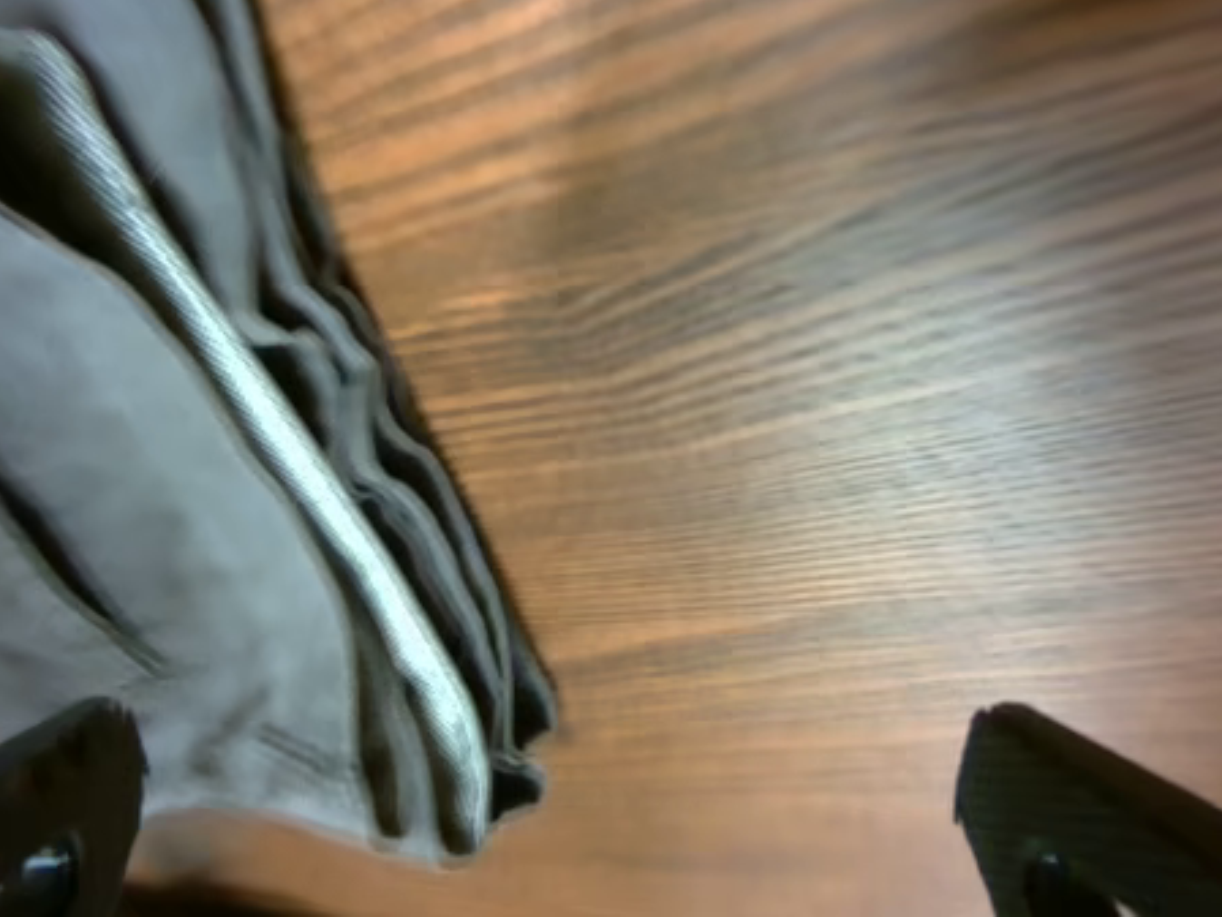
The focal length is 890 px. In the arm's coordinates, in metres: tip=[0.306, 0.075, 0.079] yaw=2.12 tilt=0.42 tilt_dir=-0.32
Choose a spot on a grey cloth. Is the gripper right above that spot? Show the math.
Grey cloth: at (47, 390)
Going straight down, the gripper lands at: (715, 313)
Gap right in the picture: about -0.161 m
Gap up in the picture: about -0.049 m
Picture right, in the arm's axes = (cos(yaw), sin(yaw)) = (cos(2.12), sin(2.12)) = (-0.522, 0.853)
Picture up, in the arm's axes = (-sin(yaw), cos(yaw)) = (-0.853, -0.522)
Move = gap right * picture right + gap up * picture up = -0.161 * (-0.522, 0.853) + (-0.049) * (-0.853, -0.522) = (0.126, -0.112) m
New position = tip + move = (0.306, 0.075) + (0.126, -0.112) = (0.432, -0.037) m
Distance to move = sqrt(0.126^2 + (-0.112)^2) = 0.169 m
Lined up (within 0.02 m)? 0.169 >= 0.02, so no
